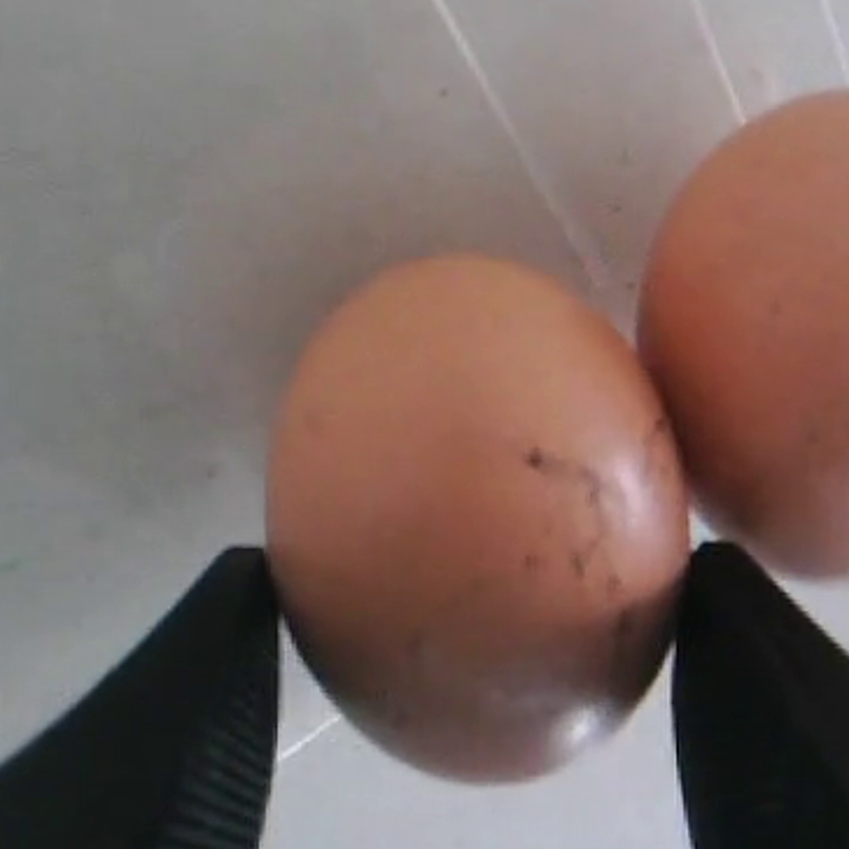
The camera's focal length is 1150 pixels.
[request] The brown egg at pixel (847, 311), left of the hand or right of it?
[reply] right
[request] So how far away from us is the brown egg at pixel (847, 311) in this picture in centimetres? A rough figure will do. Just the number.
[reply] 11
